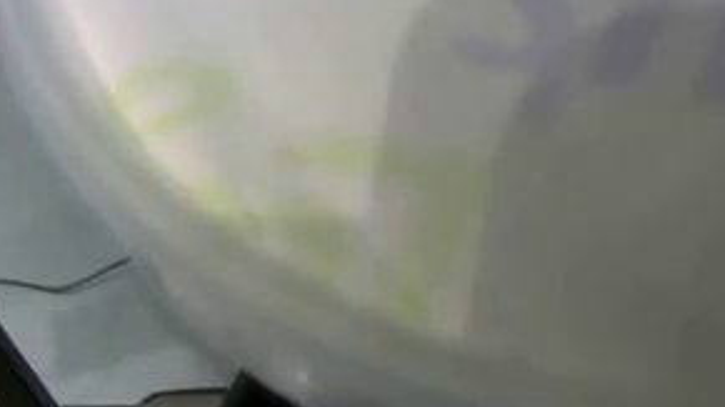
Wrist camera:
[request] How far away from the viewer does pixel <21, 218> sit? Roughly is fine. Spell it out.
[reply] one hundred forty-three centimetres
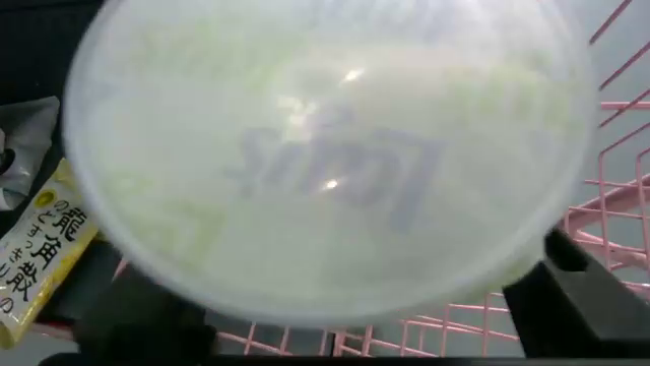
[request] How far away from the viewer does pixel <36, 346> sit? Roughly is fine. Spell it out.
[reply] eighty-six centimetres
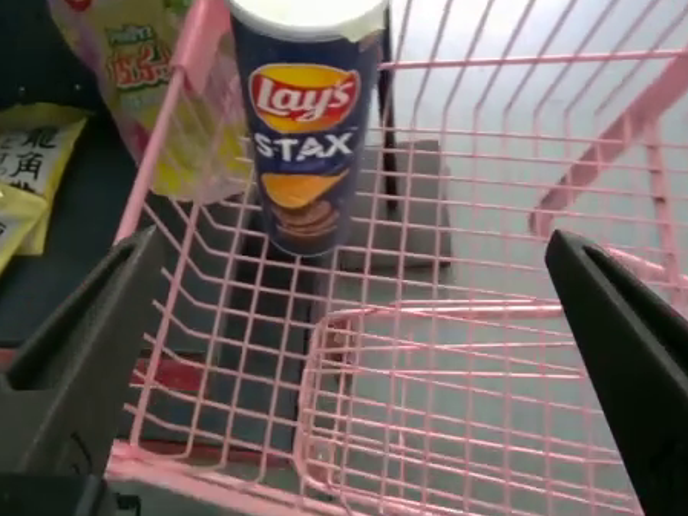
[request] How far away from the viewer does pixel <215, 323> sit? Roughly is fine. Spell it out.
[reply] forty-five centimetres
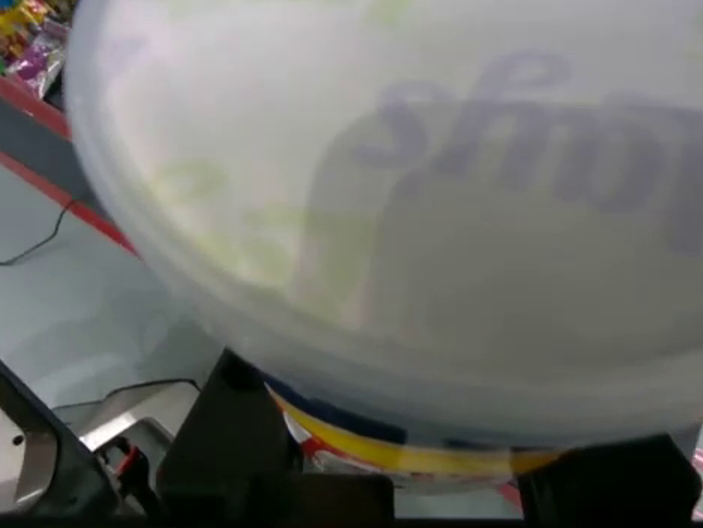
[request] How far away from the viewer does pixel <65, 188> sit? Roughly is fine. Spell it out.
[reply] one hundred twenty-nine centimetres
